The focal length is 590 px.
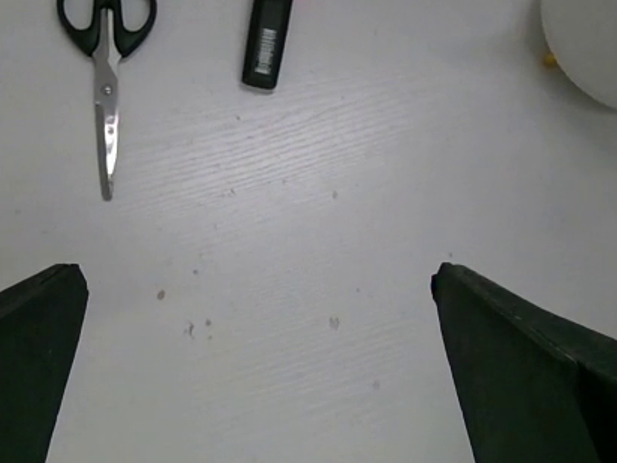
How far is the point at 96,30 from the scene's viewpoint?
0.369 m

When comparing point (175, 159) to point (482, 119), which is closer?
point (175, 159)

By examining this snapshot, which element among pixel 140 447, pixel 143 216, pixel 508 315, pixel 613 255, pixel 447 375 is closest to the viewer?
pixel 508 315

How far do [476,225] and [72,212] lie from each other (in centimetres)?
26.6

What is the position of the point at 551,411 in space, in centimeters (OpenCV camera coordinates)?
(3.7, 2.7, 9.0)

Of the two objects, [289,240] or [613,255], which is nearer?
[289,240]

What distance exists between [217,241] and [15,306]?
253 millimetres

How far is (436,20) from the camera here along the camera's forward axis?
44.0 cm

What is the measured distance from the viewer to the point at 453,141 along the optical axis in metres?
0.420

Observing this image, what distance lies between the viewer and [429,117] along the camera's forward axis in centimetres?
42.0

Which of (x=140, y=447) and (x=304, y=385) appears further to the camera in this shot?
(x=304, y=385)

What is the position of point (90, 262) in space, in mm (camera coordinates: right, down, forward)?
(-130, 19, 343)

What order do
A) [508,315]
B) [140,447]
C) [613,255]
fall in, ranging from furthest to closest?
1. [613,255]
2. [140,447]
3. [508,315]

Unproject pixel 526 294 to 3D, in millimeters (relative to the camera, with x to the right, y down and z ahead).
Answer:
(148, 43, 406)

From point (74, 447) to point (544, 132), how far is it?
0.379 metres

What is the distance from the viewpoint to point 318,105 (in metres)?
0.402

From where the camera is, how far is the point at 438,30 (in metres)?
0.439

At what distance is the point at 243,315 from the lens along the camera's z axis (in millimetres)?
358

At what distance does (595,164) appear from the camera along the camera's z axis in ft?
1.456

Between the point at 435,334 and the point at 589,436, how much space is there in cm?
31.0

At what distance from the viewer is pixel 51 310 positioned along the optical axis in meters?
0.127

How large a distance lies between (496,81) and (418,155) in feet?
0.301

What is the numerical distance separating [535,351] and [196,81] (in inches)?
13.05
